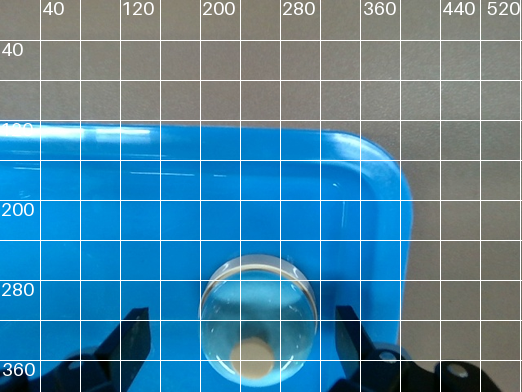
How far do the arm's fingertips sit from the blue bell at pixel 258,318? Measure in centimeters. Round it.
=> 2
